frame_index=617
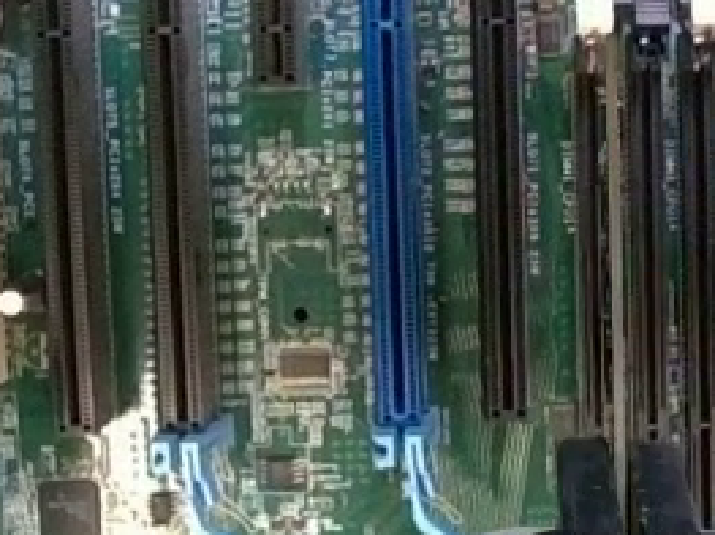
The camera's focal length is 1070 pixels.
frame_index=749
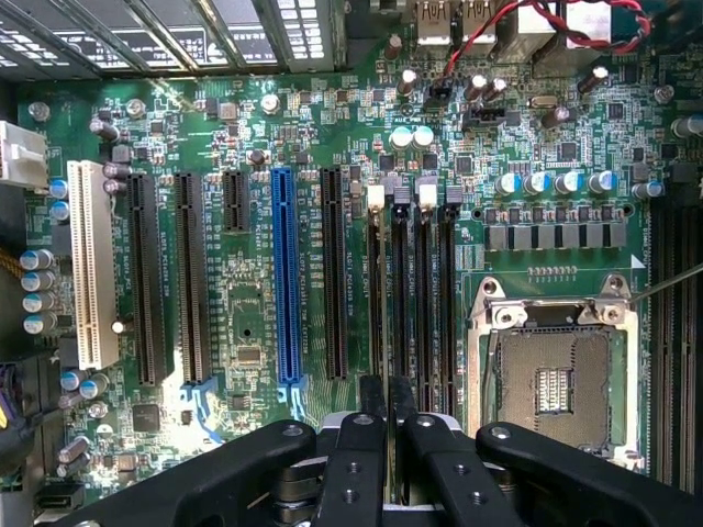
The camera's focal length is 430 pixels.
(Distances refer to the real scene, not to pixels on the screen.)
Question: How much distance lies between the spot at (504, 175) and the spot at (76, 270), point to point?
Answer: 18.4 cm.

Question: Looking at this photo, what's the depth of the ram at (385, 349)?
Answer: 19.0 cm.

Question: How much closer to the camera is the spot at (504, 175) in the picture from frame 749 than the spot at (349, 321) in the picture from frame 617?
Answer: 3.3 cm.

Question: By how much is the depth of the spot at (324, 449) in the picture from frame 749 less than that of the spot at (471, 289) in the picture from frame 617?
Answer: 11.0 cm.

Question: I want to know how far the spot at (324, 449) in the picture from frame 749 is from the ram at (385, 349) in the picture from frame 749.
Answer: 8.9 cm.

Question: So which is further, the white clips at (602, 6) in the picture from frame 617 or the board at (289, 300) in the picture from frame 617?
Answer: The board.

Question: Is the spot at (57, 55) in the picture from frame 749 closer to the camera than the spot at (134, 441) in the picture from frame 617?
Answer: Yes.

